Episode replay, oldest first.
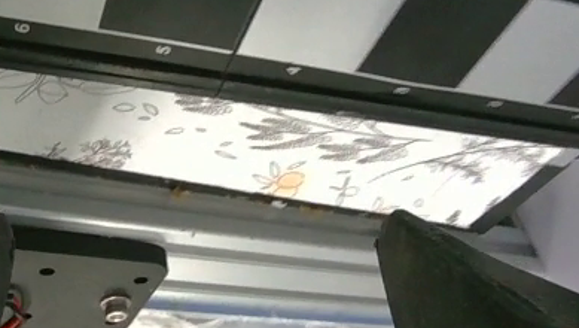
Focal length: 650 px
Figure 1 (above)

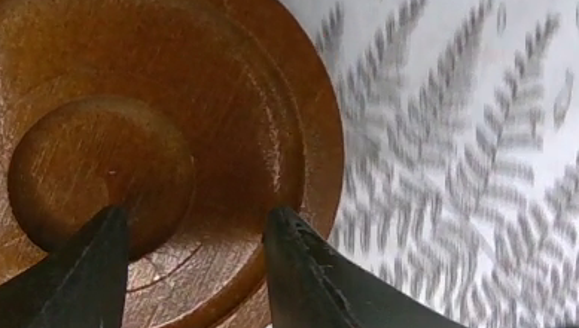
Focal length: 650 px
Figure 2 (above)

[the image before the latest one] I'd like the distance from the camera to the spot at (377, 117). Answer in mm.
About 205 mm from the camera.
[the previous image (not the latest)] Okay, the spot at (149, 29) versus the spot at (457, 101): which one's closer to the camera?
Pretty sure it's the spot at (149, 29).
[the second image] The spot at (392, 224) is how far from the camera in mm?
Close to 177 mm.
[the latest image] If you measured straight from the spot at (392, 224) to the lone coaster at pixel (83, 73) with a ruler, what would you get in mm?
Around 92 mm, point to point.
